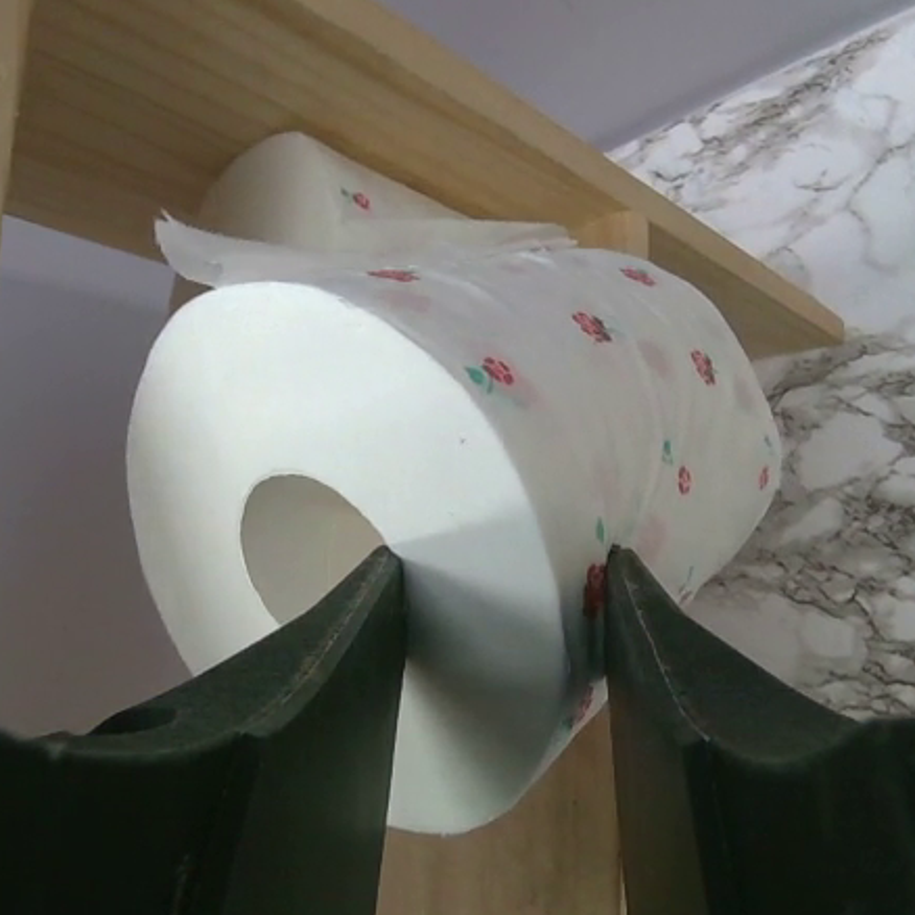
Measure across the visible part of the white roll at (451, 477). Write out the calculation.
True size ≈ 11.0 cm
Opposite edges: (429, 829), (465, 258)
Size in the image = sqrt((465 - 429)^2 + (829 - 258)^2) = 572 px
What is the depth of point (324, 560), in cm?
16.7
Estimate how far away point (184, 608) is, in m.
0.174
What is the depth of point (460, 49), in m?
0.517
